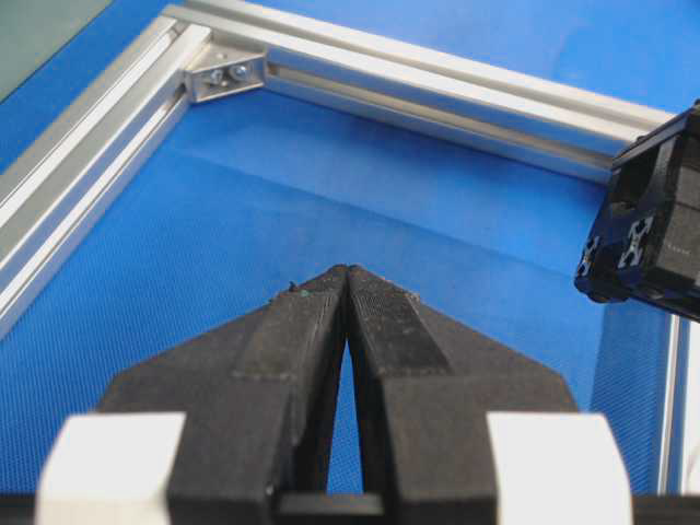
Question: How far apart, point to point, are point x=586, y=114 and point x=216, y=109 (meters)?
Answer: 0.176

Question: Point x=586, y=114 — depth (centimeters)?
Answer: 31.5

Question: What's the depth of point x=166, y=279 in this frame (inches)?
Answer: 11.0

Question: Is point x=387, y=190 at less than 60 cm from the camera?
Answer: Yes

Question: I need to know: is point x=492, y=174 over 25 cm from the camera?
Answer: Yes

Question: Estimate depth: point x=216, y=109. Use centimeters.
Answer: 34.4

